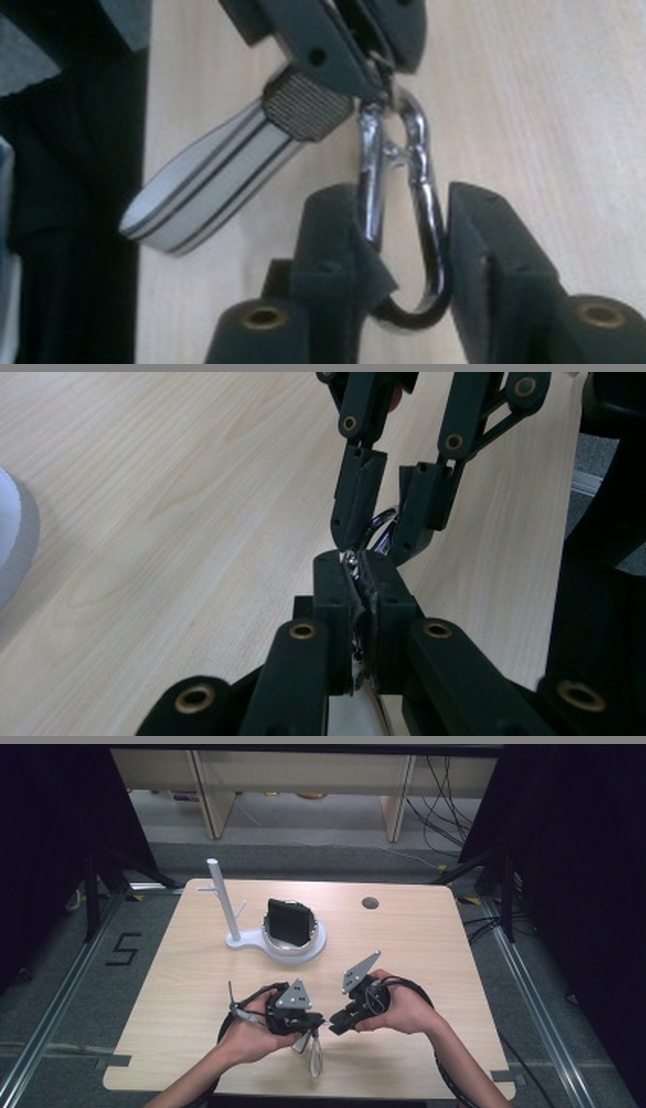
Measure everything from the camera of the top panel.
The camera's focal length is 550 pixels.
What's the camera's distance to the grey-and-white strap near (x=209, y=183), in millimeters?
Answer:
133 mm, roughly.
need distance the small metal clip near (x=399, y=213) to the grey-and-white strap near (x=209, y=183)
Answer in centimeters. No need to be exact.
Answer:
About 7 cm.
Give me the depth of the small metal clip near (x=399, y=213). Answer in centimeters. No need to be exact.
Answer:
It's 18 cm away.
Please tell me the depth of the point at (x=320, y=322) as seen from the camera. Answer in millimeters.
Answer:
It's about 72 mm away.
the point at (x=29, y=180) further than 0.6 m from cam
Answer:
no
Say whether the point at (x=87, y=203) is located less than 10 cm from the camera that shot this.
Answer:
no
